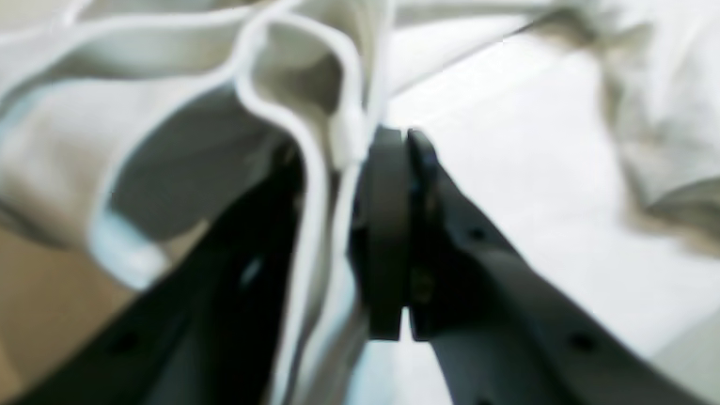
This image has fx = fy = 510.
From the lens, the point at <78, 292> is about 7.0 inches away.
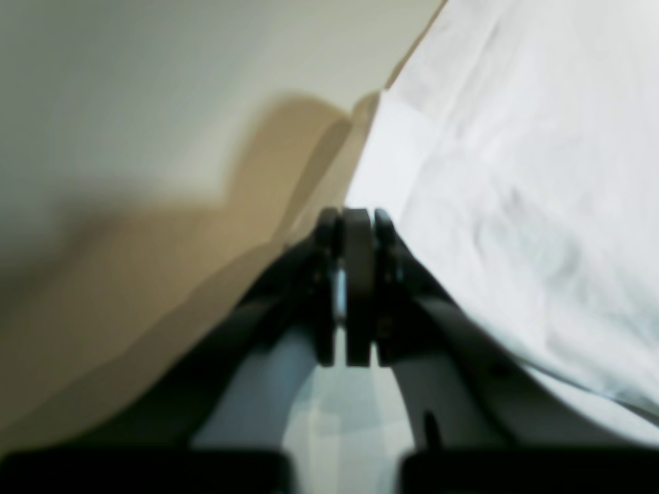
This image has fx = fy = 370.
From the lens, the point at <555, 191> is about 7.4 inches away.
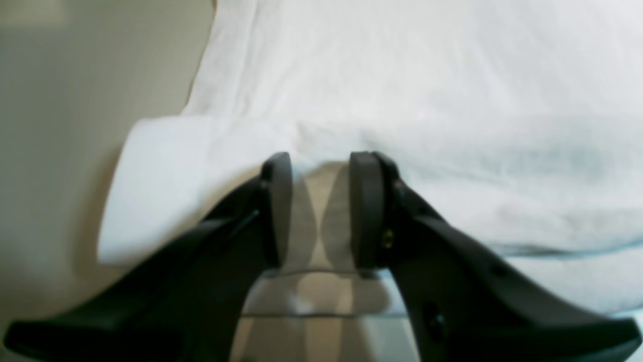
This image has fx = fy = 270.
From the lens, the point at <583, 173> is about 5.0 inches away.
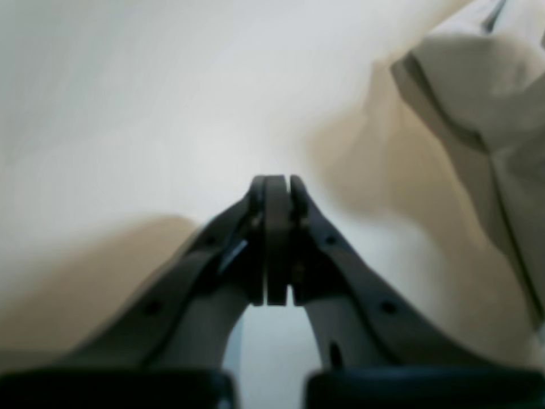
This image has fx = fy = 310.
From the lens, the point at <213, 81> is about 5.9 inches away.
